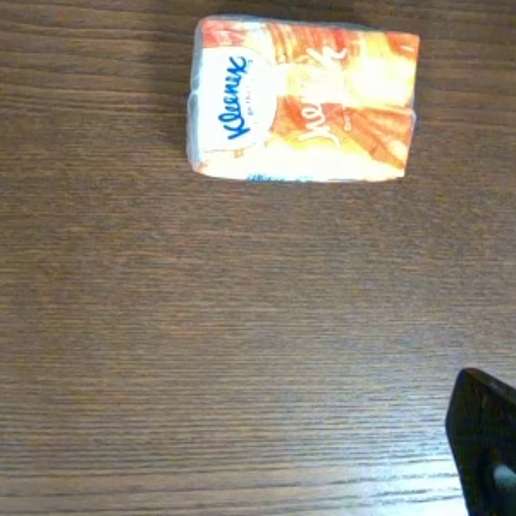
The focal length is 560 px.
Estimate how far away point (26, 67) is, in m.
0.207
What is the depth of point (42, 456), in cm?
22.0
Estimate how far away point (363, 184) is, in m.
0.218
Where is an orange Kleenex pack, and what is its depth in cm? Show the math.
Location: (303, 100)
Endpoints: (190, 94), (413, 111)
Size in the image = √((413 − 190)² + (111 − 94)²) = 224 px
Actual size ≈ 7.7 cm
Distance from the camera = focal length × actual size ÷ size in the image = 560 × 7.7 ÷ 224 = 19.2 cm
